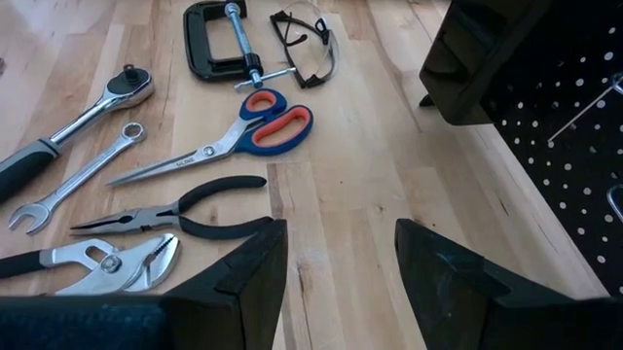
1. How far forward, along the gripper's axis, is the ratchet wrench at (x=128, y=88) from the tips of the jaws?
230 mm.
2. Which side of the fingers is the silver wrench at (x=40, y=209) on, and how far over?
Left by 230 mm.
3. How far should the fingers shift up or down, in the wrist frame, to be in line with the ratchet wrench at (x=128, y=88)?
Up by 27 mm.
